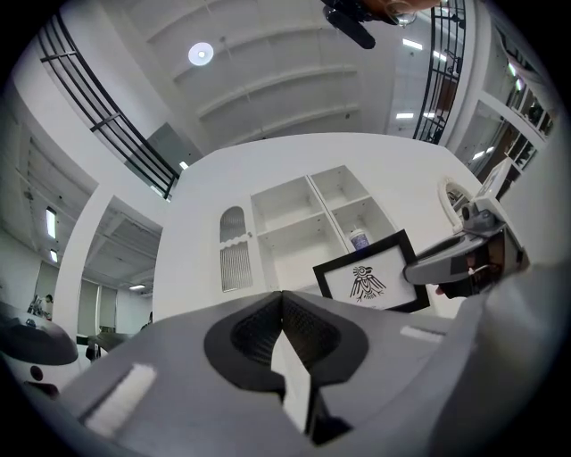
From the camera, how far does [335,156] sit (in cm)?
122.9

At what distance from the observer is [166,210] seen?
1567 mm

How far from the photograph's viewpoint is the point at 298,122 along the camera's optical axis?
335.9 centimetres

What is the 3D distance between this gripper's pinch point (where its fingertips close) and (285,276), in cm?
76.3

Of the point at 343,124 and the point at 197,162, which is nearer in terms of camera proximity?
the point at 197,162

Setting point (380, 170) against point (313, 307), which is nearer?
point (313, 307)

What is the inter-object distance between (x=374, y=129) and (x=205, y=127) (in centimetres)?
520.6

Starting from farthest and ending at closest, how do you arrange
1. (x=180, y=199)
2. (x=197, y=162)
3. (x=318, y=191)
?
(x=197, y=162)
(x=180, y=199)
(x=318, y=191)

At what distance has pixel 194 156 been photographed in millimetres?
2839

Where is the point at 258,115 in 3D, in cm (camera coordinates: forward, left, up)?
(306.6, 71.2, 308.5)

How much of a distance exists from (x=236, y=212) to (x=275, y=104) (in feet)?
12.658

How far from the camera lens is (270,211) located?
3.402 ft

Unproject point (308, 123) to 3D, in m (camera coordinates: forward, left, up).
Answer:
(3.405, -0.719, 3.085)

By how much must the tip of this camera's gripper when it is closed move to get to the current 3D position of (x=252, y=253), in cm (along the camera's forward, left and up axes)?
(55.6, 17.1, -7.9)

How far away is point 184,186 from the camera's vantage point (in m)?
1.753

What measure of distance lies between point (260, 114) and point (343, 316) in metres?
4.410

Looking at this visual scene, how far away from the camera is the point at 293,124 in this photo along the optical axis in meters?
3.382

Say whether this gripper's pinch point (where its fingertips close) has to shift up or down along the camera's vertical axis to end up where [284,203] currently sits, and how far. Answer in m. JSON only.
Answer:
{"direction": "up", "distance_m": 0.231}

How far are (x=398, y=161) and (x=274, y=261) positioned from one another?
150.0 cm

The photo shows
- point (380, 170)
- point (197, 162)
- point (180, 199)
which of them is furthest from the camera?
point (197, 162)

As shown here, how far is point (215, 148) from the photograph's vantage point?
3.422m

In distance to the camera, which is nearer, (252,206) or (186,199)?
(252,206)

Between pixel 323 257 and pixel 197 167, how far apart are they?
2402 mm

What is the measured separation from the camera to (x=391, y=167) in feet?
3.290

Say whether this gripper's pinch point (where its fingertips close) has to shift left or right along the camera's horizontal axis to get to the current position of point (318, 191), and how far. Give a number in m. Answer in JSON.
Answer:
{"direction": "right", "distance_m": 0.200}

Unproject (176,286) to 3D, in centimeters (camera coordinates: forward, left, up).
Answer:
(98.0, 98.6, -54.1)

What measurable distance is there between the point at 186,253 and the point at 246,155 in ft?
4.589
